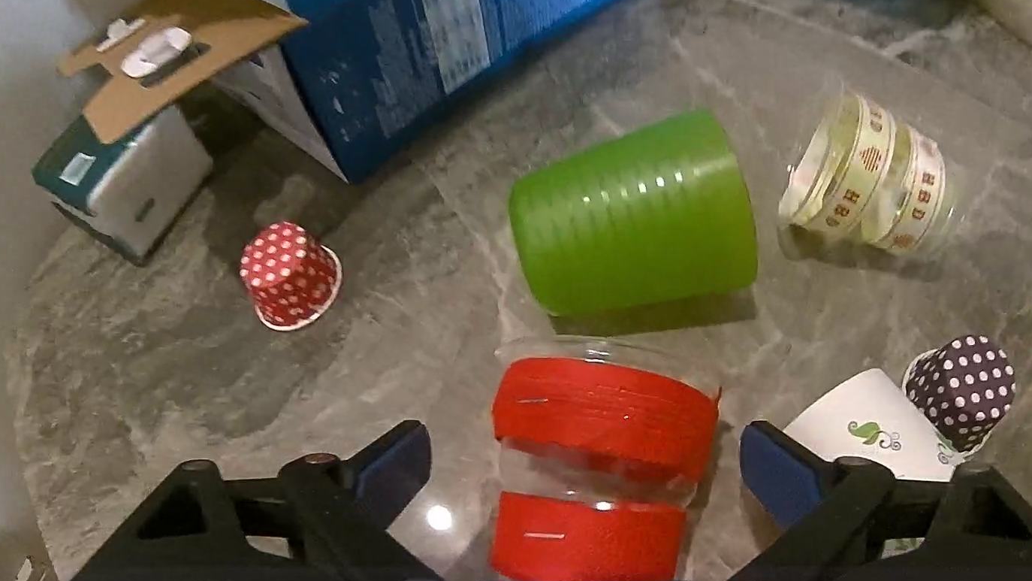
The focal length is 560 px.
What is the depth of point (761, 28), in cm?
34.4
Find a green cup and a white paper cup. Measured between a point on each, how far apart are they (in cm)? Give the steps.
Green cup: at (647, 216), depth ≈ 18.5 cm
White paper cup: at (868, 419), depth ≈ 14.8 cm
Difference across the image ≈ 8.9 cm
Depth difference = 18.5 - 14.8 = 3.7 cm
Straight-line distance = sqrt(difference across the image^2 + depth difference^2) = sqrt(8.9^2 + 3.7^2) = 9.6 cm
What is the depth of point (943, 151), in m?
0.278
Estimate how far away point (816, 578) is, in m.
0.062
